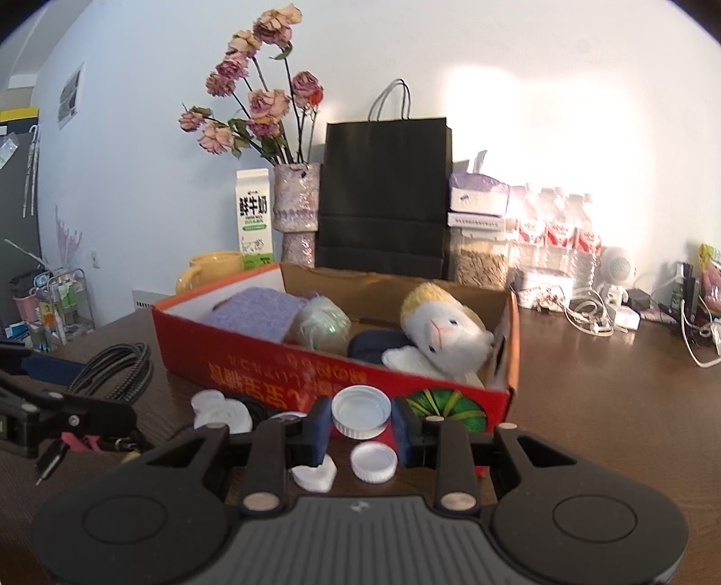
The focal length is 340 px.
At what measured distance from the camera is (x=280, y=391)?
241 mm

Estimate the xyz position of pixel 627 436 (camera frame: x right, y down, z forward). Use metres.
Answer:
(0.236, 0.100, 0.215)

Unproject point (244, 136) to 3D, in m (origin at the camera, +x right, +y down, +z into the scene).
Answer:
(-0.261, -0.421, 0.632)

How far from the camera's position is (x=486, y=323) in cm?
38.5

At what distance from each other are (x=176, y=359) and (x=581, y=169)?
0.754 m

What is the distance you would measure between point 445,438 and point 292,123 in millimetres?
750

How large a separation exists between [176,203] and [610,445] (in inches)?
47.08

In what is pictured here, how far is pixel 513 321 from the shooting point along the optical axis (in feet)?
0.875

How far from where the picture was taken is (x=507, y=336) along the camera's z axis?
265 mm

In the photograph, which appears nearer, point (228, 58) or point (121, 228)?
point (228, 58)

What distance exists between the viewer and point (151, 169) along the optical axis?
929 mm

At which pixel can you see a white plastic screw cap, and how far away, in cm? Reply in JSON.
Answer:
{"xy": [361, 412], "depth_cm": 14.4}

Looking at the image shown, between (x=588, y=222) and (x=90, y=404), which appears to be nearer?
(x=90, y=404)

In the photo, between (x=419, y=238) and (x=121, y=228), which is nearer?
(x=419, y=238)

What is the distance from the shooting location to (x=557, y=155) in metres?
0.529

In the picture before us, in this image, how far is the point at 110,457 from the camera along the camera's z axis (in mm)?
189

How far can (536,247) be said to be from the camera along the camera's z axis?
0.577 meters

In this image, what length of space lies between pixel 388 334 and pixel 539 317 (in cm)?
30.1
